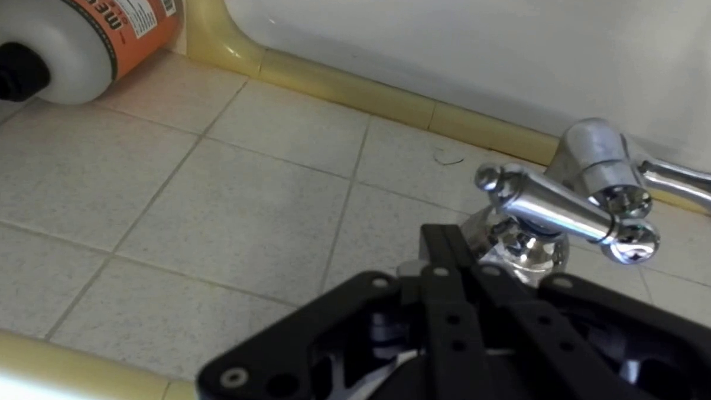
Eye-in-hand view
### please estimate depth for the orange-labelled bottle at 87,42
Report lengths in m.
Its depth is about 0.252 meters.

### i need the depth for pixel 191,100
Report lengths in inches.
Looks like 13.0 inches.

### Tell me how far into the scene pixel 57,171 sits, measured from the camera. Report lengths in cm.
I'd say 25.4 centimeters.

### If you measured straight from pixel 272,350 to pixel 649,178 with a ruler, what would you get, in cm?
Estimated: 20.9 centimeters.

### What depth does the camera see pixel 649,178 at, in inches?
About 8.5 inches from the camera.

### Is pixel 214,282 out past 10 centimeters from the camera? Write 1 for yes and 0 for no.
1

